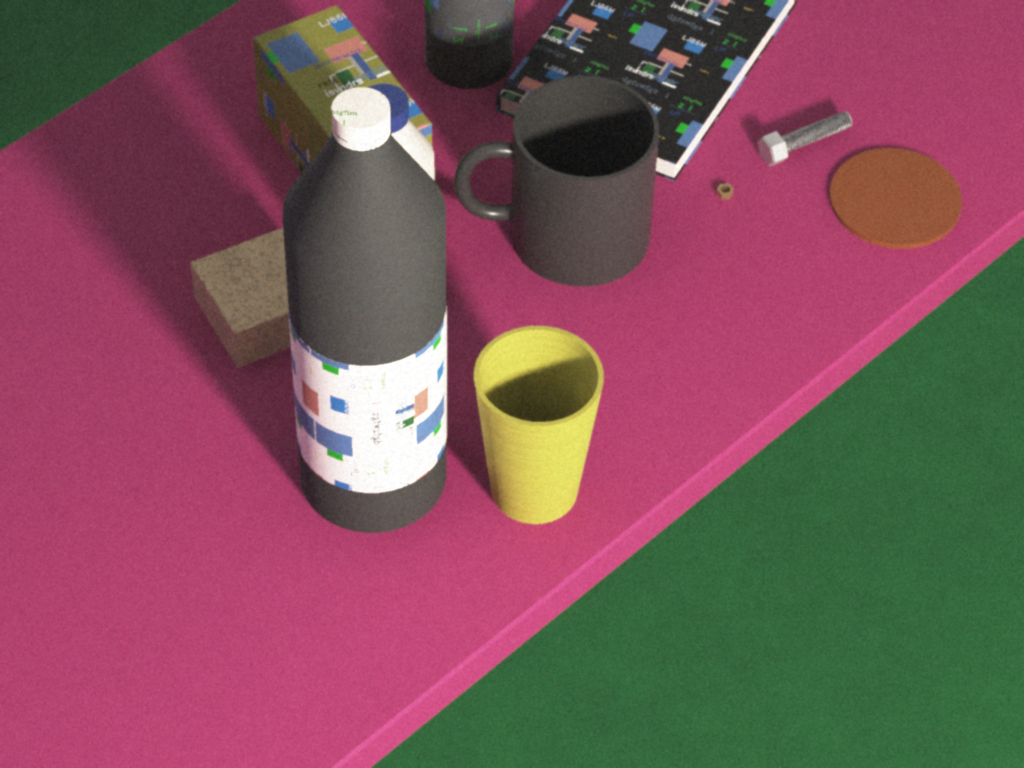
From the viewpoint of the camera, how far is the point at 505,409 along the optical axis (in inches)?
65.08

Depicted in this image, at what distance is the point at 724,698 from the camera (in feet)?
8.254

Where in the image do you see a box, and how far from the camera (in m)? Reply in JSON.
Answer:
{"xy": [246, 297], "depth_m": 1.725}

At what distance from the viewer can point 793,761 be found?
97.45 inches

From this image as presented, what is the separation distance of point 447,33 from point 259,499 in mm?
370

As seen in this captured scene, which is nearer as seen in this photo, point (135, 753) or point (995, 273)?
point (135, 753)

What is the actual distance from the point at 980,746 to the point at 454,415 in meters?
0.947

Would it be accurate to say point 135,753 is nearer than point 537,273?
Yes

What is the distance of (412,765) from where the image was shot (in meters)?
2.466

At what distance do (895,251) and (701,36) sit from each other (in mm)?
216

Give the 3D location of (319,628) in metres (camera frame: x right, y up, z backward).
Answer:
(-0.111, -0.141, -1.612)

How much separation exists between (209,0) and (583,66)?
127.1 cm

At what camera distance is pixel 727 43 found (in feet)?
6.232

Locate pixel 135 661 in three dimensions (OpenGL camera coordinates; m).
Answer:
(-0.215, -0.158, -1.596)

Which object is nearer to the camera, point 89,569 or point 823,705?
point 89,569

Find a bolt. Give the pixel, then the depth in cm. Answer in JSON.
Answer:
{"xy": [799, 138], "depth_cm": 184.8}

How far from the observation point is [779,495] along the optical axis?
2.661 meters

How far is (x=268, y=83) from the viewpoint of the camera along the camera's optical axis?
182.5 centimetres

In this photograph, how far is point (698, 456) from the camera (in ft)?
5.565
